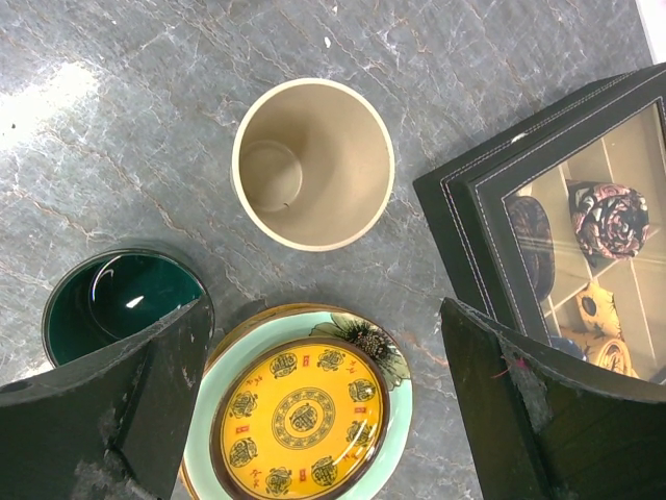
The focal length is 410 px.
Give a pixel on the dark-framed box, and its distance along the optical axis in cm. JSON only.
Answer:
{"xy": [489, 188], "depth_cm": 31.0}

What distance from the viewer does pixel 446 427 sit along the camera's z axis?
1.407 feet

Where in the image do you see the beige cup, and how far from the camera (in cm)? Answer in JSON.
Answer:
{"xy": [313, 160], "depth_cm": 31.1}

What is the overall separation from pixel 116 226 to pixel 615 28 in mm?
537

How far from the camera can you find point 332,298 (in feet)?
1.19

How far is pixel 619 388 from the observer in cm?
6.8

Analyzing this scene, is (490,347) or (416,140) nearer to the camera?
(490,347)

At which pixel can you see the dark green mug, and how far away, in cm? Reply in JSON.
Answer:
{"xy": [120, 306], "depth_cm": 29.3}

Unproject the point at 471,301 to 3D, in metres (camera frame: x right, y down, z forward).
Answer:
(0.134, 0.048, 0.386)

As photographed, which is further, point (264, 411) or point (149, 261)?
point (264, 411)

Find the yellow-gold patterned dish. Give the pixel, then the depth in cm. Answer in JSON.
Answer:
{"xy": [303, 418], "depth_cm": 33.8}

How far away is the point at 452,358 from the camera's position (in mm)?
137

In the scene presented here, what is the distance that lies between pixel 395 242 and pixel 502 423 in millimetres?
284

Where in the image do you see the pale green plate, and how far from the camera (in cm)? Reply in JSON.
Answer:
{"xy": [401, 400], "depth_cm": 36.1}

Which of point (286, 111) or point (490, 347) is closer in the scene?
point (490, 347)

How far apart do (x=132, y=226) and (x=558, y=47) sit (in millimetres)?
441

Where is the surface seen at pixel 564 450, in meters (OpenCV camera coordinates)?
(0.042, 0.036, 0.072)

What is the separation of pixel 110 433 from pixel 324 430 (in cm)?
29.3

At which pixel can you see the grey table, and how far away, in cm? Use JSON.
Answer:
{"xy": [126, 125], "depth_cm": 28.7}

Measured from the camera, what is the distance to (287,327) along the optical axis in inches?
12.45

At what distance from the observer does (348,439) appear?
13.98 inches

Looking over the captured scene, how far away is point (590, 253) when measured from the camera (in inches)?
14.74

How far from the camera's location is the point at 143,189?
0.970ft
